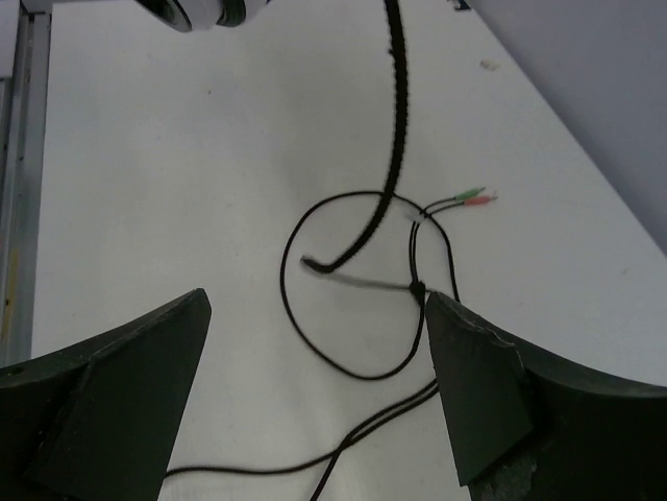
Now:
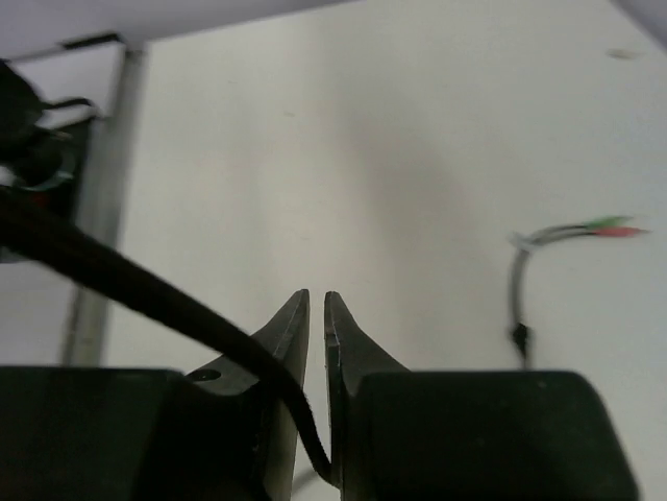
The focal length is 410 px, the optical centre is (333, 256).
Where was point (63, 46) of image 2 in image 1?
out of view
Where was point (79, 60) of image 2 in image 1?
out of view
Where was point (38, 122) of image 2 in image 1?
out of view
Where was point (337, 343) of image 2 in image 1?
on the gripper
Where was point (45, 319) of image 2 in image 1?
out of view
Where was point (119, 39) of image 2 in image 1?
out of view
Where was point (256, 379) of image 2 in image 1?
on the gripper
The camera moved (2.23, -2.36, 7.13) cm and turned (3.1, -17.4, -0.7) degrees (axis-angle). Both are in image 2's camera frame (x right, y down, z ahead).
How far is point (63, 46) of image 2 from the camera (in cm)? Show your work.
Match in image 1: out of view, so can't triangulate
Depth: about 68.0 cm
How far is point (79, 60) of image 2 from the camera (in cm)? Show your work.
Match in image 1: out of view, so can't triangulate
Depth: about 68.0 cm
